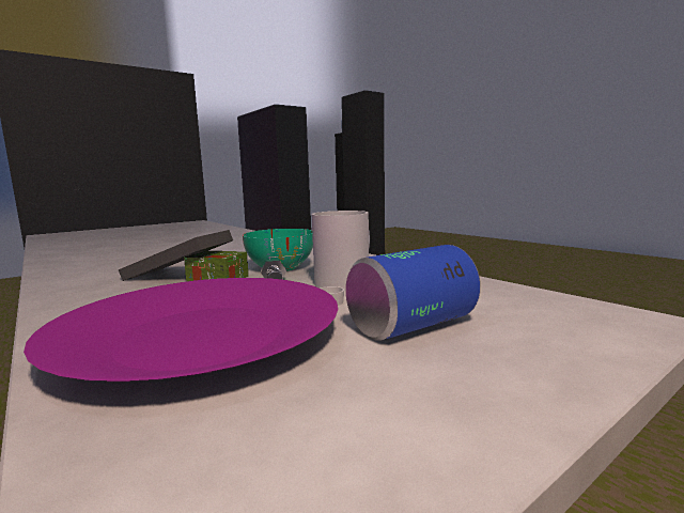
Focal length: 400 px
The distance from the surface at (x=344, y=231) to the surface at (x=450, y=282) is 7.1 inches.
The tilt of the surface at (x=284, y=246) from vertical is 7°.
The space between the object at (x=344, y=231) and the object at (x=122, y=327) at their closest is 2.2 inches.
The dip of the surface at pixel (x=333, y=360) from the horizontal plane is 0°.
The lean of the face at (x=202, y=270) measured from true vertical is 0°.
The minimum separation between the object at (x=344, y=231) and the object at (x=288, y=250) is 1.9 inches.
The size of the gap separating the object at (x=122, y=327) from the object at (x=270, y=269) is 1.2 inches.
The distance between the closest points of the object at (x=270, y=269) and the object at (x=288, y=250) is 0.8 inches.
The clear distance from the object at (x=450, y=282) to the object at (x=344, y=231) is 4.0 inches.
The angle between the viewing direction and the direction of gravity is 79°.
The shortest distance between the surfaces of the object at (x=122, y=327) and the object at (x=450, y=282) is 0.4 inches.
